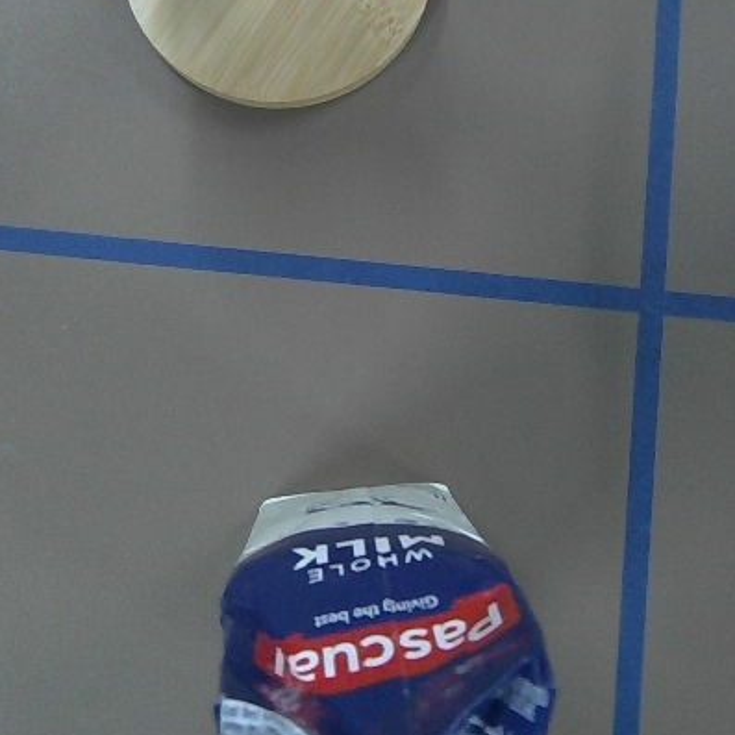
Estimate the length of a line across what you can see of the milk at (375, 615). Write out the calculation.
Actual size ≈ 6.7 cm
Edges: (221, 615), (534, 615)
Size in the image = 534 − 221 = 313 px
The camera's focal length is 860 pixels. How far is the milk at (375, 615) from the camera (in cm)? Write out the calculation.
Depth = focal length × actual size ÷ size in the image = 860 × 6.7 ÷ 313 = 18.4 cm
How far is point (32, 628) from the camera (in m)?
0.33
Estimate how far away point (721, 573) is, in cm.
33.6
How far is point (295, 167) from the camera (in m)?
0.35
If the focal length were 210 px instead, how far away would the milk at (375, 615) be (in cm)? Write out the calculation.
Depth = focal length × actual size ÷ size in the image = 210 × 6.7 ÷ 313 = 4.5 cm
